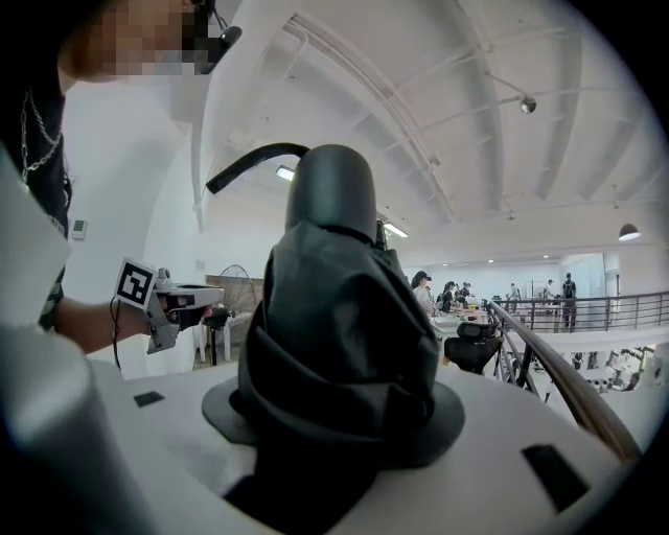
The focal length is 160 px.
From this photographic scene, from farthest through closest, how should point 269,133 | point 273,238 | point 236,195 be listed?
point 273,238
point 236,195
point 269,133

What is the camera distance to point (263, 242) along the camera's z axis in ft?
10.012

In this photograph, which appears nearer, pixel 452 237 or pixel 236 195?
pixel 236 195

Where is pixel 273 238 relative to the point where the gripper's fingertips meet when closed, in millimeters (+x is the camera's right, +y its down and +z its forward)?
(-1312, -717, 3086)

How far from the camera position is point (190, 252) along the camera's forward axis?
1.972 metres

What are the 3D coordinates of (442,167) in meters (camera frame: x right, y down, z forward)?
(1.941, -1.860, 2.253)

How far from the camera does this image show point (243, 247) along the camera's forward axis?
2.740 metres

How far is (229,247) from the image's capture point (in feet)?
8.368

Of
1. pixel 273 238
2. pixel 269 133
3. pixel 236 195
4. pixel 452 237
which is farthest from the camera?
pixel 452 237

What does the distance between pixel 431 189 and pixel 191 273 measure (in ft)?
15.732

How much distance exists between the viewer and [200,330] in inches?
71.92

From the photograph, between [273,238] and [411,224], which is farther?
[411,224]

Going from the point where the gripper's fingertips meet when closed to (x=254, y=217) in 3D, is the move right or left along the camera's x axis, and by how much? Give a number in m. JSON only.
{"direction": "left", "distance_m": 1.597}

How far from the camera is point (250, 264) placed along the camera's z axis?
2855 mm

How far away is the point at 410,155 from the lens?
209.4 centimetres

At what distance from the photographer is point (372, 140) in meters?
1.920

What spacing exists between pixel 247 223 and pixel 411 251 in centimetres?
496.4

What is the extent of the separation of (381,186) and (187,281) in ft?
12.891

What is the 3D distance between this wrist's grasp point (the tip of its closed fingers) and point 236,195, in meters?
3.364

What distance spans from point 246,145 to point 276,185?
1026mm

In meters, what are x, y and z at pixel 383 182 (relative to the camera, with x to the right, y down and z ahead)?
(0.951, -1.761, 2.866)

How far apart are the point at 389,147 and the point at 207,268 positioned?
3.264m

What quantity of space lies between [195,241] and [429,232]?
5.990 meters

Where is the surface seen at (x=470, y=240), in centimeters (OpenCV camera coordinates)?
(388.8, -84.2, 370.4)

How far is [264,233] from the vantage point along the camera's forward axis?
3.053 m

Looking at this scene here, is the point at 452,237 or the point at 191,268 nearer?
the point at 191,268
